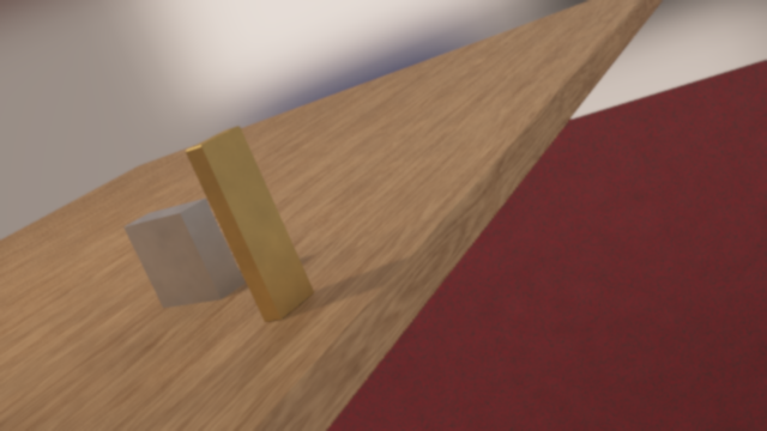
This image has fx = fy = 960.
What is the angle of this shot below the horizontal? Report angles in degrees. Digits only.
13
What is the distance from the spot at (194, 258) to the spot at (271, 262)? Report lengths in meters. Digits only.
0.12
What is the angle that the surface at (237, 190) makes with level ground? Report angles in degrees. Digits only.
90
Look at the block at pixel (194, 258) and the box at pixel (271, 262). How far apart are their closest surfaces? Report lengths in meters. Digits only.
0.09
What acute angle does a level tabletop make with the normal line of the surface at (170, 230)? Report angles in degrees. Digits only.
0
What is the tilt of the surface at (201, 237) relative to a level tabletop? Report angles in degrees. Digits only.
90
